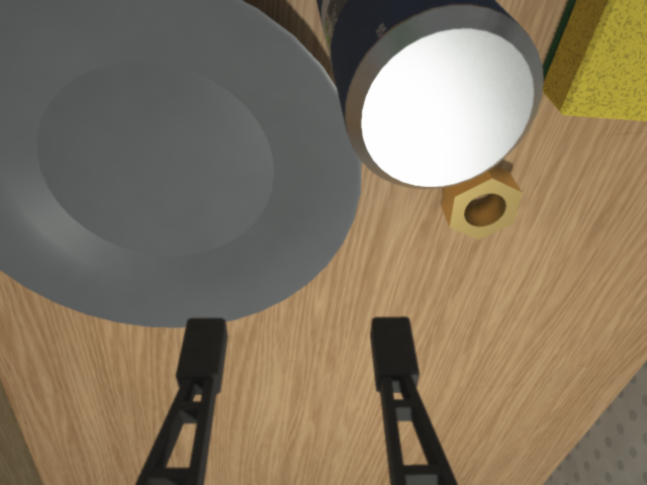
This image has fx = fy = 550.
The plate at (139, 154) vs the can at (432, 85): is the first one farther from the camera?
yes
What's the depth of pixel (611, 361) in this frame, in cm?
~46.1 cm
Let me know the depth of the nut at (485, 211). (Unit: cm)
~33.0 cm
Estimate depth: pixel (22, 112). (Unit: cm)
~26.6 cm
Please give distance of the plate at (139, 154) from the can at (432, 85). (Unit: cm)
~19.7 cm
Pixel (327, 333) and the nut at (485, 211): distance, in cm?
~15.0 cm
